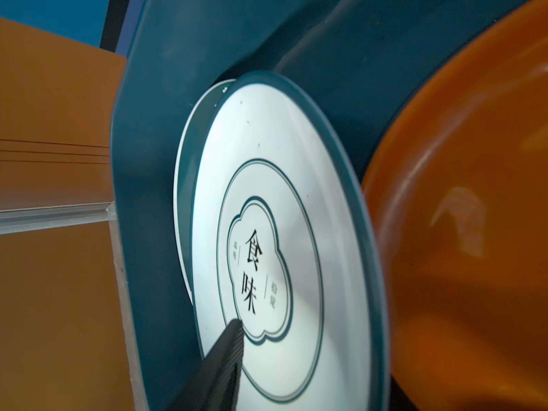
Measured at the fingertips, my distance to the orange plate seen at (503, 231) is 84 mm.
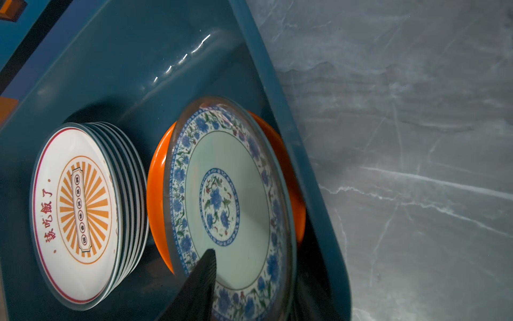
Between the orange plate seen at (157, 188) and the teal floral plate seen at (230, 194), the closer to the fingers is the teal floral plate.
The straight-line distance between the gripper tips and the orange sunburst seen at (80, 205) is 220 mm.
